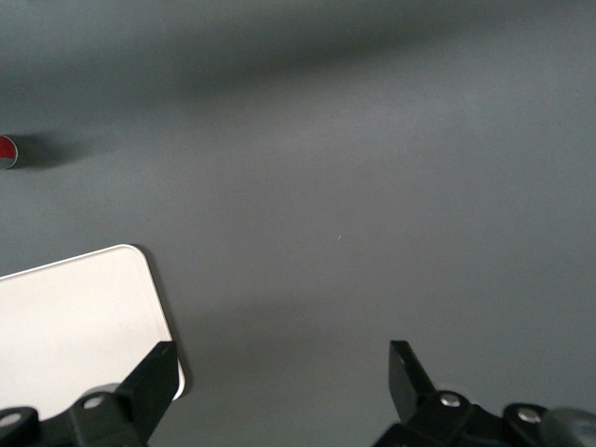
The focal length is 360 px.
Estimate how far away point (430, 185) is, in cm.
55.2
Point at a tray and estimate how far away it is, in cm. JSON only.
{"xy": [88, 312], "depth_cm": 57.4}
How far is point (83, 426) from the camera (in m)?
0.09
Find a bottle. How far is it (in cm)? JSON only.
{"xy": [6, 151], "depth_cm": 52.7}
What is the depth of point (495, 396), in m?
0.59
